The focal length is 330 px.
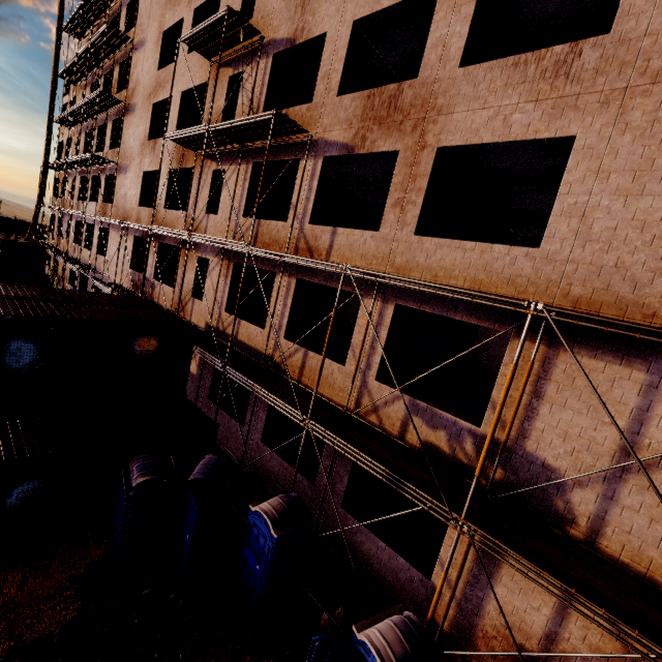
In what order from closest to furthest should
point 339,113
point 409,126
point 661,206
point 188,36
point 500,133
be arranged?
point 661,206 → point 500,133 → point 409,126 → point 339,113 → point 188,36

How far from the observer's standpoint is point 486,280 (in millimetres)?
7387

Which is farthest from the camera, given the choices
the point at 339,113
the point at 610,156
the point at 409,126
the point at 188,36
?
the point at 188,36

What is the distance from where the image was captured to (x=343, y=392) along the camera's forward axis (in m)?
9.87

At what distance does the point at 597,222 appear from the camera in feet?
20.2

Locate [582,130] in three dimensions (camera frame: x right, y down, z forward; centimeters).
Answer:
(484, -384, 636)

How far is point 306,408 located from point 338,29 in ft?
38.9

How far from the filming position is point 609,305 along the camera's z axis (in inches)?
236

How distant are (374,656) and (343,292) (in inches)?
660

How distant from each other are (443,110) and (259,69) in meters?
9.08

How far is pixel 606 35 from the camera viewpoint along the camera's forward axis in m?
6.18

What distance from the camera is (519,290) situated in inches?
274

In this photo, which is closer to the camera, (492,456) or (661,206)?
(661,206)

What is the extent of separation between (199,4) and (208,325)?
16434 millimetres

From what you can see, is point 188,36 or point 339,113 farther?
point 188,36

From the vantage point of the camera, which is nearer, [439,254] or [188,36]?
[439,254]

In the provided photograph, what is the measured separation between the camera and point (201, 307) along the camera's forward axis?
51.0 feet

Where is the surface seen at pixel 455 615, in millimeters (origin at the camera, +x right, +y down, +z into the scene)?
(2843, 6501, 7551)

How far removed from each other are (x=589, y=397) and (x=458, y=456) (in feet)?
9.50

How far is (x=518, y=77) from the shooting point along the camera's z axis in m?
7.12

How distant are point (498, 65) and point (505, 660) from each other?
12.8m

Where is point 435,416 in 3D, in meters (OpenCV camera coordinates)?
(2.54, 2.07, 8.02)

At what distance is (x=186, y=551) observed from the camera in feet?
26.7
